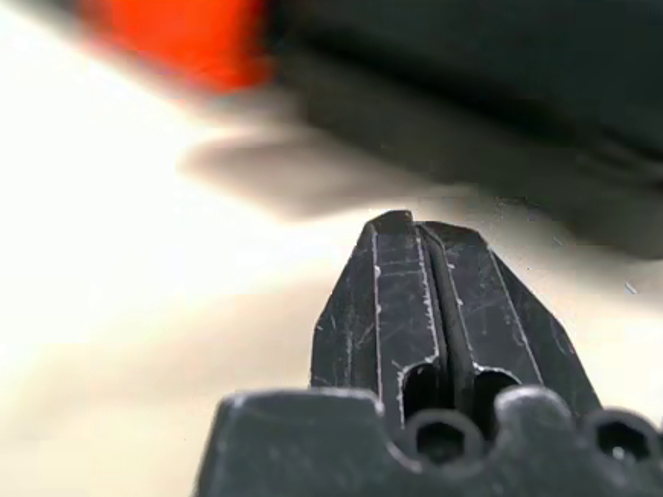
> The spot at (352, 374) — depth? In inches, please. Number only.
2.5
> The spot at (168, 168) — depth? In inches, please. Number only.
5.7
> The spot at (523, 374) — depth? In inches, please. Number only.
2.4
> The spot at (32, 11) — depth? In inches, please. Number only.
6.8
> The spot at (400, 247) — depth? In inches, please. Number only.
3.1
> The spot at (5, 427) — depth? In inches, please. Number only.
4.3
